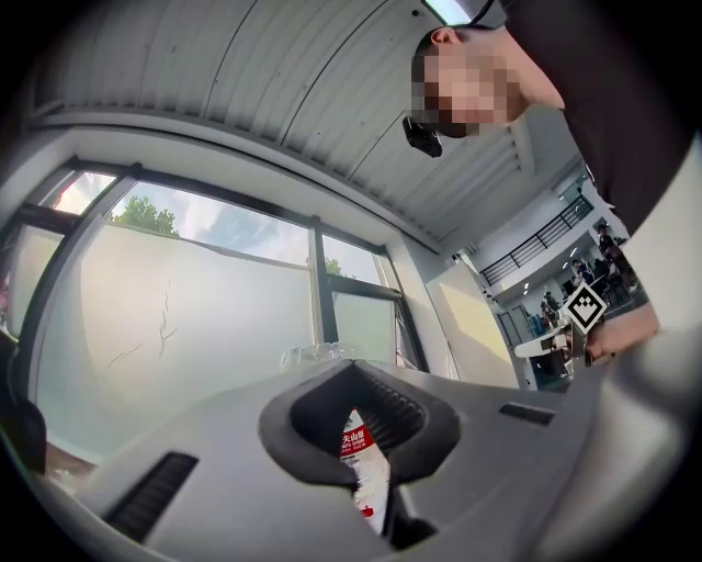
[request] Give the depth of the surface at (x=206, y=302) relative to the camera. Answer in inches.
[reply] 27.2 in.
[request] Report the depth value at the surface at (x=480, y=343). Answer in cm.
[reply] 98.2 cm.
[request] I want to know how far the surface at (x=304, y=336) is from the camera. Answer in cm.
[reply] 93.0 cm.
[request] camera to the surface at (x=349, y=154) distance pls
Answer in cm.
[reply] 129.6 cm.
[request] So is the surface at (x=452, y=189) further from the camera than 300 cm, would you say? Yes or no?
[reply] No.
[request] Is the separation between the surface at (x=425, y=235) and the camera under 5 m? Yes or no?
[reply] Yes.
